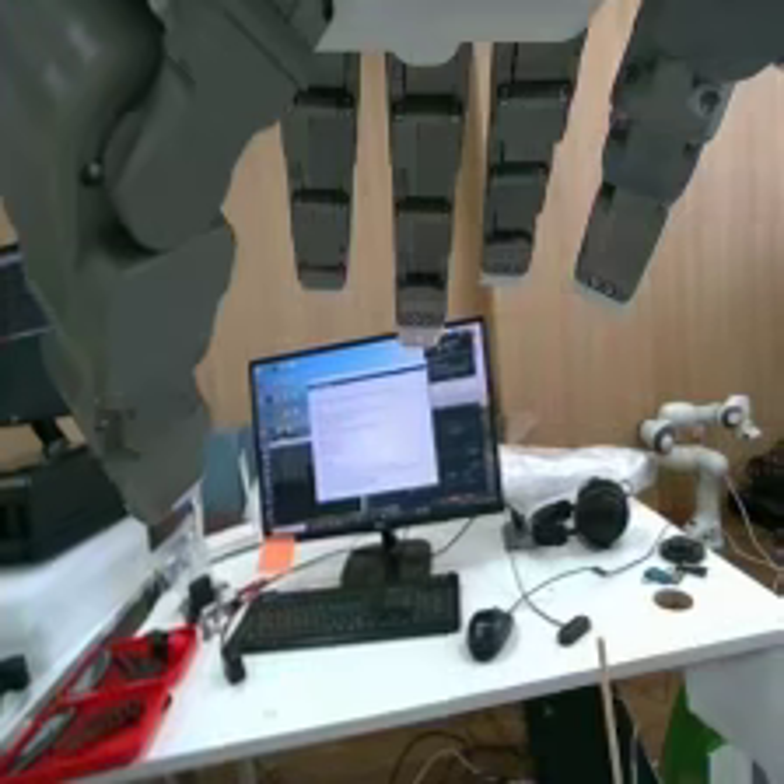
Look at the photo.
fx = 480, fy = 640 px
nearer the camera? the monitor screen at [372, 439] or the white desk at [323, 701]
The white desk is closest.

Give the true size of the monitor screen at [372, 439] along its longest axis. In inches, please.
Somewhere around 21in.

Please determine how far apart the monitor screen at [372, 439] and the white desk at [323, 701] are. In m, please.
It's about 0.44m.

